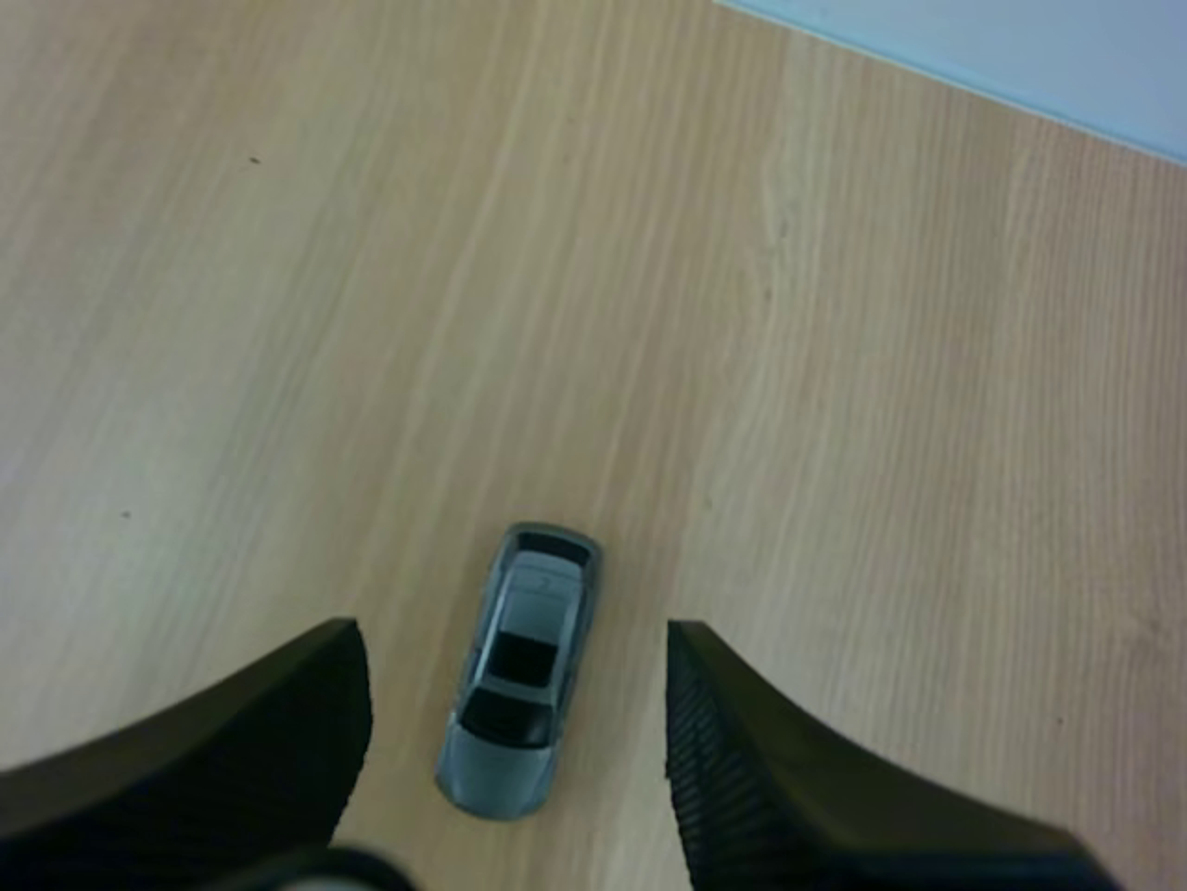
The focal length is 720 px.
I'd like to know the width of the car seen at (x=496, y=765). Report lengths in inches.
Roughly 1.0 inches.
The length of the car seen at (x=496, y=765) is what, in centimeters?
Around 6.7 centimeters long.
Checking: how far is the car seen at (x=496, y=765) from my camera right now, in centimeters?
Depth: 16.0 centimeters.
